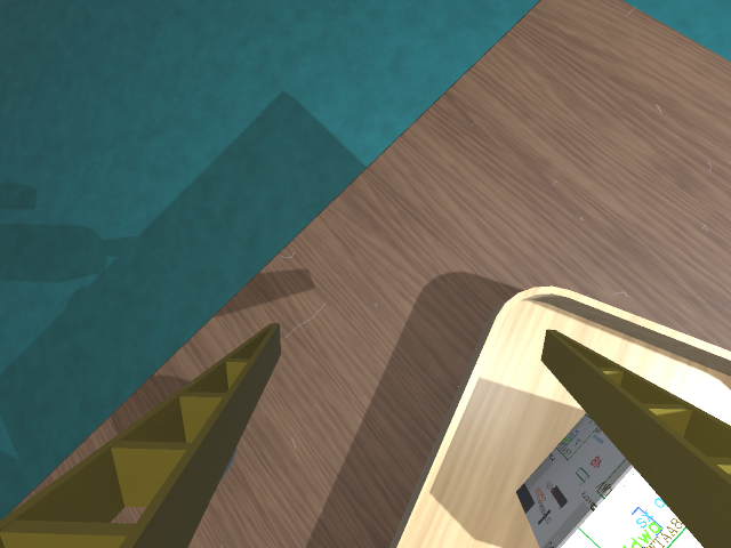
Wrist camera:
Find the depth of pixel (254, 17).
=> 1218 mm
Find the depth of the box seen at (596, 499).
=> 154 mm
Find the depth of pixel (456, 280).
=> 254 mm
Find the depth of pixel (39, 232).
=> 1287 mm
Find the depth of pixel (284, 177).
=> 1078 mm
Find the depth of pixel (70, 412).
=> 1118 mm
